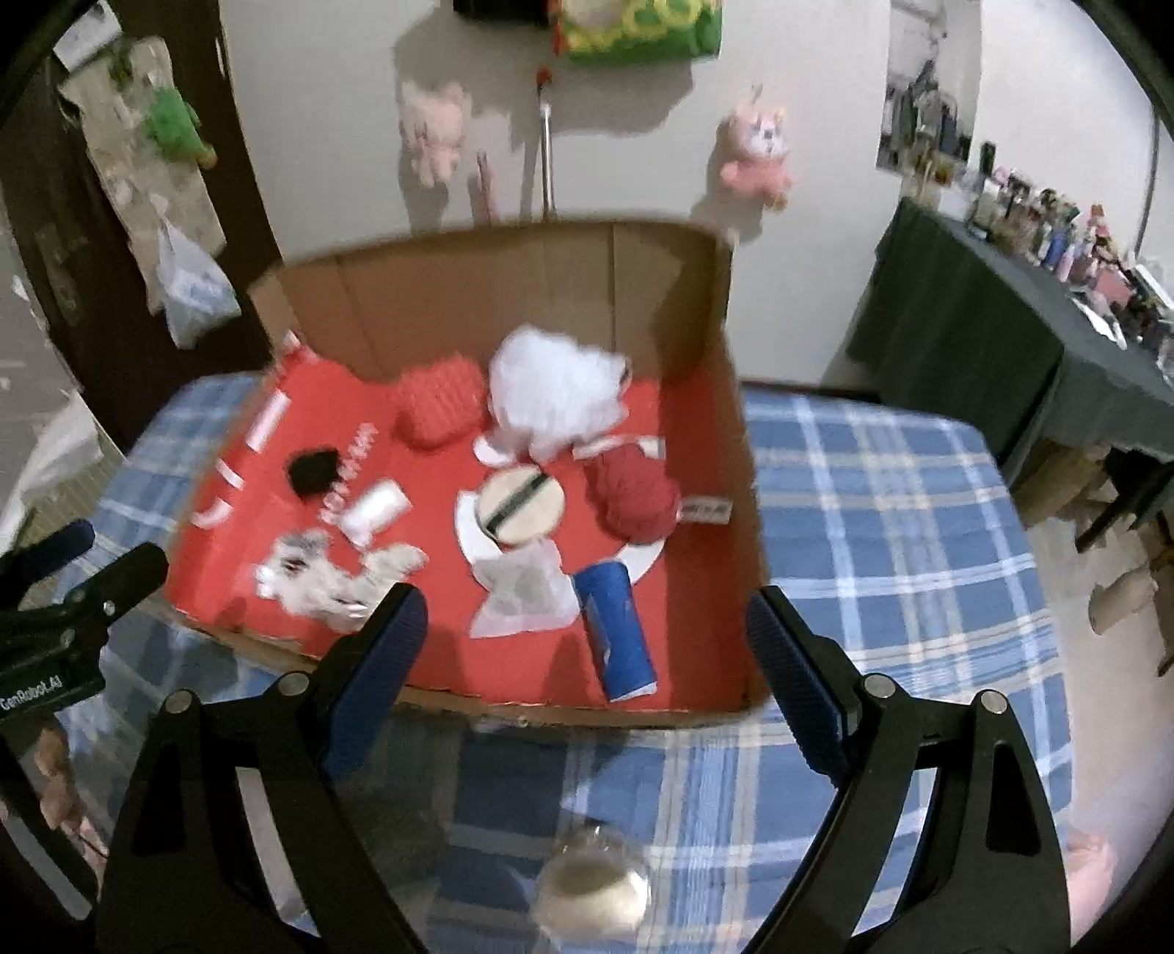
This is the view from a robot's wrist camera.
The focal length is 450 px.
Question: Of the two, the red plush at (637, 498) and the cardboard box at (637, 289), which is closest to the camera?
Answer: The red plush.

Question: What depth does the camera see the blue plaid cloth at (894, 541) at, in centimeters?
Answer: 25.4 cm.

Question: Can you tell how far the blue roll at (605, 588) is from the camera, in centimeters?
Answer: 23.4 cm.

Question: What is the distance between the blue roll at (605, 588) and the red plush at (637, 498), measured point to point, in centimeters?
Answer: 5.5 cm.

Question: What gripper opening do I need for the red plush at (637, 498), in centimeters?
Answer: 4.6 cm.

